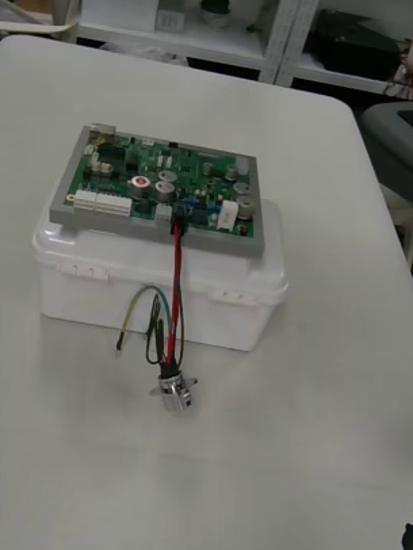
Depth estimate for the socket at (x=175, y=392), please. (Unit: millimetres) Approximately 504 millimetres
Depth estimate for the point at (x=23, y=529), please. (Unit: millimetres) Approximately 406 millimetres
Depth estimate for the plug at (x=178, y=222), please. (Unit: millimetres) Approximately 488 millimetres
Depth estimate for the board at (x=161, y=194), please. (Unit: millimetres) Approximately 504 millimetres
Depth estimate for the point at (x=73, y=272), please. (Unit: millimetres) Approximately 505 millimetres
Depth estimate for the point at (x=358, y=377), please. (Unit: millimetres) Approximately 615 millimetres
